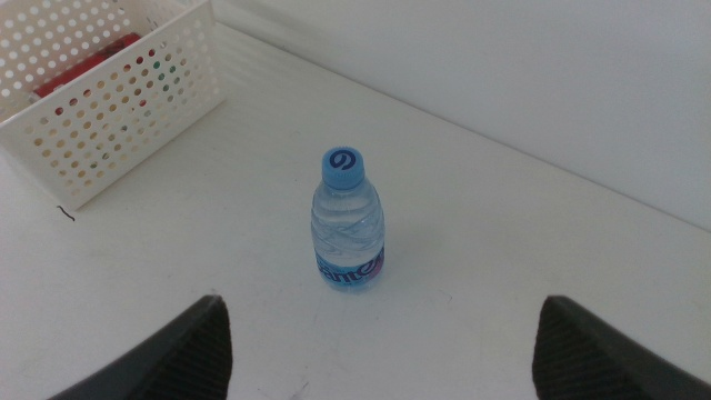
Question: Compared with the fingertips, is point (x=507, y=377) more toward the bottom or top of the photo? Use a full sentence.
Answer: Point (x=507, y=377) is nearer the bottom of the photo than the fingertips.

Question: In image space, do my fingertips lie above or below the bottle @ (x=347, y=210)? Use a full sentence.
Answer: The fingertips appear below the bottle @ (x=347, y=210) in the picture.

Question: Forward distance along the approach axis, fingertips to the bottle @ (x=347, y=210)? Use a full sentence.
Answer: Counting only the direction the gripper points, the bottle @ (x=347, y=210) is ahead of the jaw tips by 269 mm.

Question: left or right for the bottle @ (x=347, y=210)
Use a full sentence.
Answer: To reach the bottle @ (x=347, y=210), the hand has to go left.

